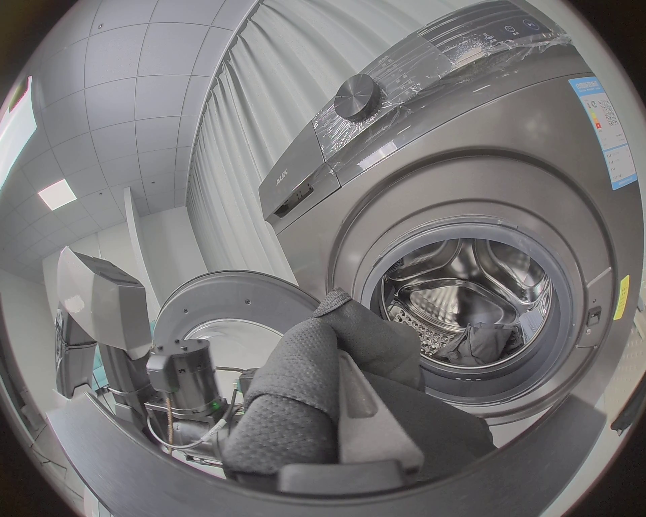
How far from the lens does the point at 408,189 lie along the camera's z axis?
18.2 cm

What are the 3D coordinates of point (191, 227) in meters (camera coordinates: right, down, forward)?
(-2.902, -0.682, 3.275)

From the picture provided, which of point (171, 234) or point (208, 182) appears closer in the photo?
point (208, 182)

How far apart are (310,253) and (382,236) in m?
0.143

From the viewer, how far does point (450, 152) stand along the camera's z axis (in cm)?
13.1

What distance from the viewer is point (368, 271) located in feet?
0.844

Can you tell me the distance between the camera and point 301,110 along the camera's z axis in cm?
79.1

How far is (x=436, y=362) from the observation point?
297 millimetres

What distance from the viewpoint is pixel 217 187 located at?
5.911 feet

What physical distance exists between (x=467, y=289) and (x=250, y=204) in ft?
4.986

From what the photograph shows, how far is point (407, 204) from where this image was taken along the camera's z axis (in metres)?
0.191

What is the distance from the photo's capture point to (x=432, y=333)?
0.468 m

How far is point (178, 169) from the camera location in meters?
2.357

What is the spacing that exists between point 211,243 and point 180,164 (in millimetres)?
1553

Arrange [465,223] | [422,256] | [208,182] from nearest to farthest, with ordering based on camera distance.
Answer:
[465,223] → [422,256] → [208,182]

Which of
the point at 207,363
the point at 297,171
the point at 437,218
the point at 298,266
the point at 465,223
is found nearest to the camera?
the point at 207,363

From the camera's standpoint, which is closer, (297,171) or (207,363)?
(207,363)

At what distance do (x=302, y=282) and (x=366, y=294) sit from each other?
15.9cm

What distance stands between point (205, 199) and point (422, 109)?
9.722ft

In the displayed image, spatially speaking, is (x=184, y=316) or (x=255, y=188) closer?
(x=184, y=316)

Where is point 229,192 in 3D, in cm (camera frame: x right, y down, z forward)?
(-97.3, -68.7, 161.9)

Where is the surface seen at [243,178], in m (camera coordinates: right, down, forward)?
(-0.680, -0.683, 1.344)

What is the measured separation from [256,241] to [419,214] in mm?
1508
